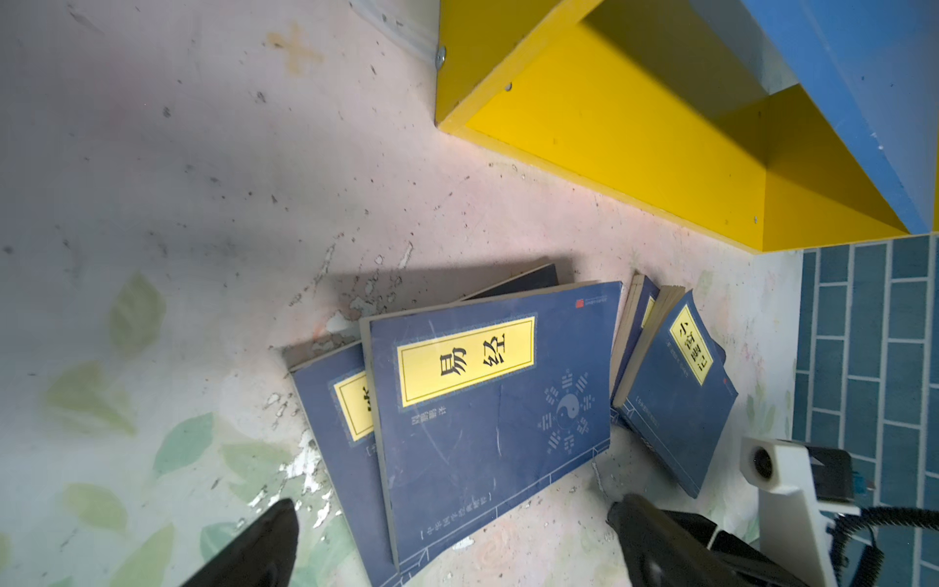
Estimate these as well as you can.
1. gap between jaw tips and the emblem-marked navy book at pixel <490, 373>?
106 mm.
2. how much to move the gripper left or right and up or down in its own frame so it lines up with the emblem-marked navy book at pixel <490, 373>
Right: 22 mm, then down: 26 mm.
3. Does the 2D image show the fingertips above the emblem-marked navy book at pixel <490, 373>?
No.
